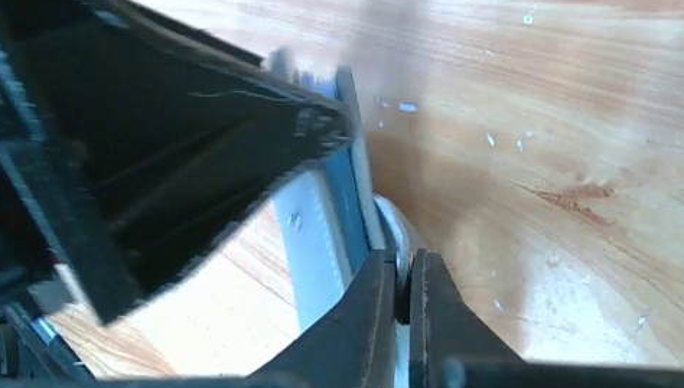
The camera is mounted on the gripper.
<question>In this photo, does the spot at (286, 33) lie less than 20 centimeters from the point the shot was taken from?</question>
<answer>nope</answer>
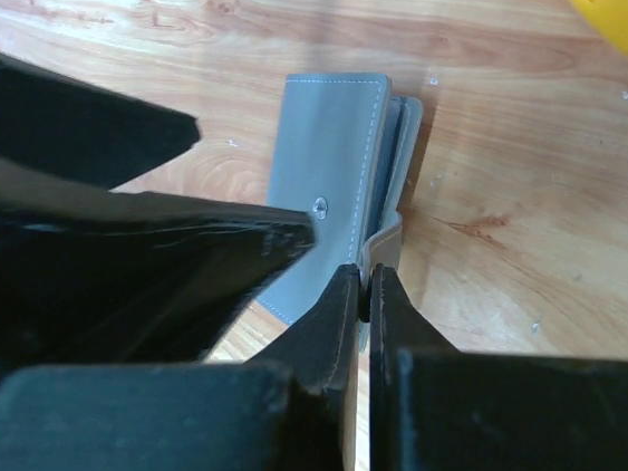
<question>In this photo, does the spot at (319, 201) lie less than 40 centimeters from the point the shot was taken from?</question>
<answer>yep</answer>
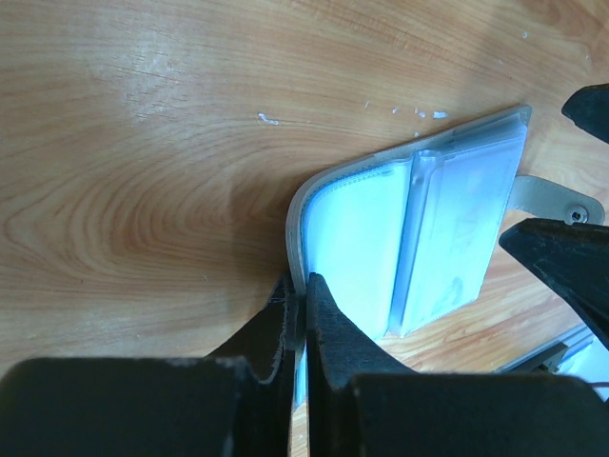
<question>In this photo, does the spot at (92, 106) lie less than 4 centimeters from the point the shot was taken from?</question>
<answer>nope</answer>
